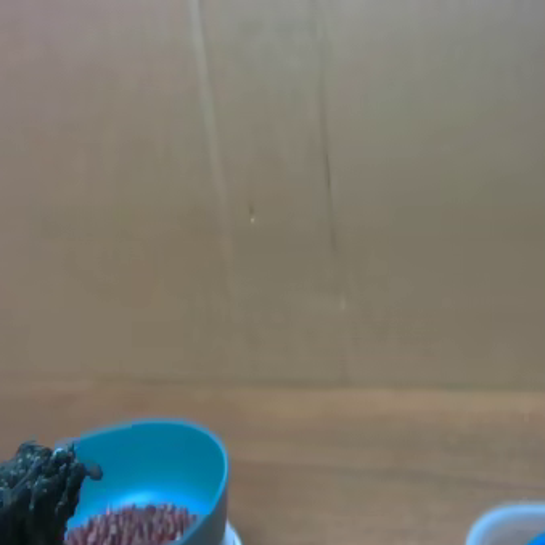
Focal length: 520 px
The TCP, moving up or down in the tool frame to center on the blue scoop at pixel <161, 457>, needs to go 22.1cm down.
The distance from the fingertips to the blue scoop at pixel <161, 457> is 35.6cm.
